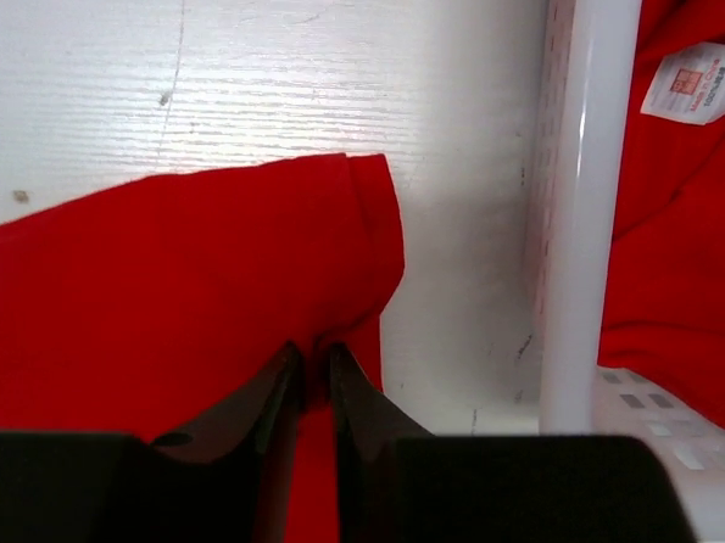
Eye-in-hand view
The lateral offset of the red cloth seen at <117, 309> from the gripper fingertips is 8.5 centimetres to the left.
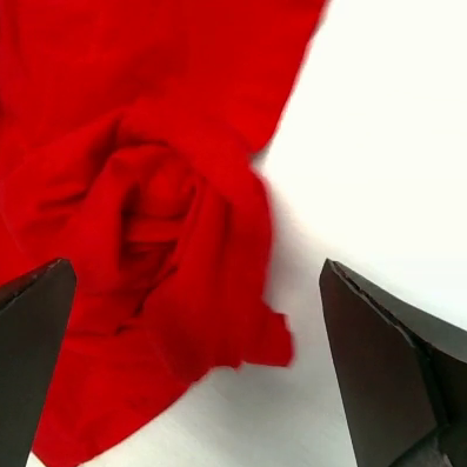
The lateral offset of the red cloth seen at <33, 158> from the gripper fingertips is 9.0 centimetres to the left.
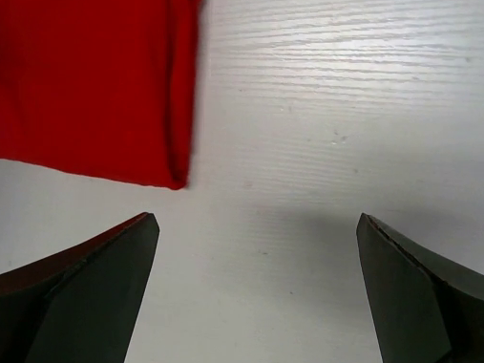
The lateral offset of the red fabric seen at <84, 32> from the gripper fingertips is 13.7 centimetres to the left.
